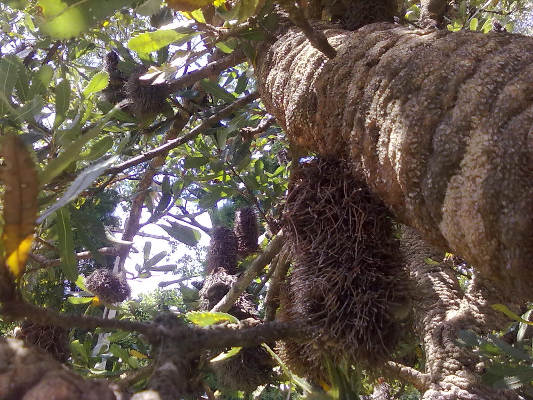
The overall length of the hairy seed cone located at column 344, row 263 works out to 142 mm.
The physical width of the hairy seed cone located at column 344, row 263 comes out to 73 mm.
From the lens, the hairy seed cone located at column 344, row 263 is about 354 mm away.
